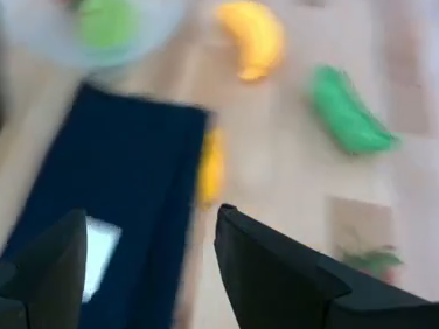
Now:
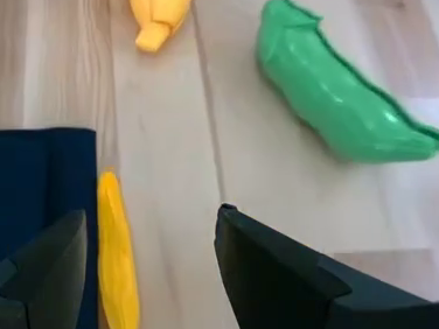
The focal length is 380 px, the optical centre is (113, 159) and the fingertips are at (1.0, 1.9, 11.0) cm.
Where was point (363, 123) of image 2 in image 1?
[352, 127]
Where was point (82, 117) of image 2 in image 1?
[206, 106]
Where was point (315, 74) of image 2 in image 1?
[331, 101]
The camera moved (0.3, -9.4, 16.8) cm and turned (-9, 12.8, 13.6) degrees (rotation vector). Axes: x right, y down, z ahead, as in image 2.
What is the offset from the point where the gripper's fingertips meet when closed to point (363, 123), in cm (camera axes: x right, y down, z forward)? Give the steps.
In image 1: (352, 127)
Lens distortion: small
With the camera's turn undone = (352, 127) rotated by (9, -12.8, -13.6) degrees = (234, 30)
Shift in x = 234 - 363 = -129 px
Pixels from centre = 234 - 113 = 121 px
Depth = (focal length × move right - pixels from centre × move ahead) / shift = (380 × 0.3 - 121 × 16.8) / (-129) = (114 - 2032.8) / (-129) = -1918.8 / (-129) = 14.9 cm
Right of the camera ≈ 10.0 cm
Down from the camera ≈ -1.4 cm
Offset = (right, down, depth) - fingertips = (10.0, -1.4, 14.9) - (1.0, 1.9, 11.0) = (9.0, -3.3, 3.9) cm
Would the fingertips close on that exact spot? no
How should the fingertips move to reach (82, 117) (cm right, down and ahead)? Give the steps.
In image 1: (206, 106)
Lens distortion: small
With the camera's turn undone = (206, 106) rotated by (9, -12.8, -13.6) degrees = (99, 35)
Shift in y = 35 - 117 = -82 px
Pixels from centre = 35 - 159 = -124 px
Depth = (focal length × move down - pixels from centre × move ahead) / shift = (380 × (-9.4) - (-124) × 16.8) / (-82) = (-3572 - (-2083.2)) / (-82) = -1488.8 / (-82) = 18.2 cm
Right of the camera = (x - centre x) × depth / focal length = (82 - 113) × 18.2 / 380 = -1.5 cm
Down from the camera = (y - centre y) × depth / focal length = (117 - 159) × 18.2 / 380 = -2.0 cm
Offset = (right, down, depth) - fingertips = (-1.5, -2.0, 18.2) - (1.0, 1.9, 11.0) = (-2.5, -3.9, 7.2) cm
Would the fingertips close on that exact spot? no
